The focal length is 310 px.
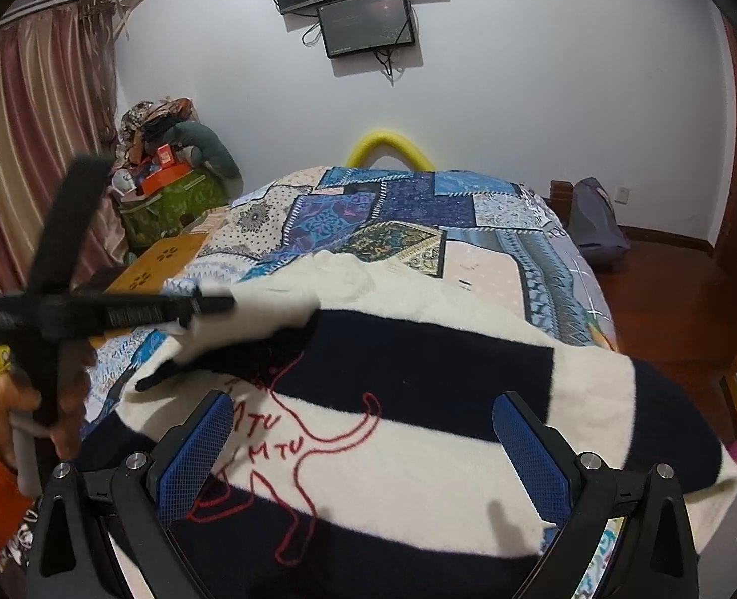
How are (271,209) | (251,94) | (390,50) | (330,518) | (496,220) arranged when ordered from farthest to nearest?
1. (251,94)
2. (390,50)
3. (271,209)
4. (496,220)
5. (330,518)

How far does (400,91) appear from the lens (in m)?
1.191

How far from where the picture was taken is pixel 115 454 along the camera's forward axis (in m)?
0.187

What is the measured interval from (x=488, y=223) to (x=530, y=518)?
483 millimetres

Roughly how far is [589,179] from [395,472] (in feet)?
5.396

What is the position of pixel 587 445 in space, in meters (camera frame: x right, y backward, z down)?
(0.172, -0.177, 0.111)

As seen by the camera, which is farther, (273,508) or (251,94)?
(251,94)

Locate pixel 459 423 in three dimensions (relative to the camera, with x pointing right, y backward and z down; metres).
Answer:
(0.071, -0.217, 0.094)

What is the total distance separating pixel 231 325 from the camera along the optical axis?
241mm

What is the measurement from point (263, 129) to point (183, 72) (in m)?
0.713

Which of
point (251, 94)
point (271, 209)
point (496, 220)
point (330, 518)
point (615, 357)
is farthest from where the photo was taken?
point (251, 94)

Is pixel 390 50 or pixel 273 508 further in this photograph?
pixel 390 50

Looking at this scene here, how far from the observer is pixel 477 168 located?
4.459 feet

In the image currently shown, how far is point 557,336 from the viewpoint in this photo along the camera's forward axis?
0.826 ft

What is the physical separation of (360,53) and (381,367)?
145.8 centimetres

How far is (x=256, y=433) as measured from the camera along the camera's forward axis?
225 millimetres

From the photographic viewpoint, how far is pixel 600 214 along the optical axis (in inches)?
41.75

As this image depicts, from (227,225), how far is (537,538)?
84.9cm

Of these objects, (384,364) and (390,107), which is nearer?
(384,364)

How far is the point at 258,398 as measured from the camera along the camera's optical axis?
0.254 m

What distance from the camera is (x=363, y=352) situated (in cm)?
27.3

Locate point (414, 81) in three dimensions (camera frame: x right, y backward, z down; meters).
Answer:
(0.213, -1.145, -0.996)

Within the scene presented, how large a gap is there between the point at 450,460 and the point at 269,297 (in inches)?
8.00
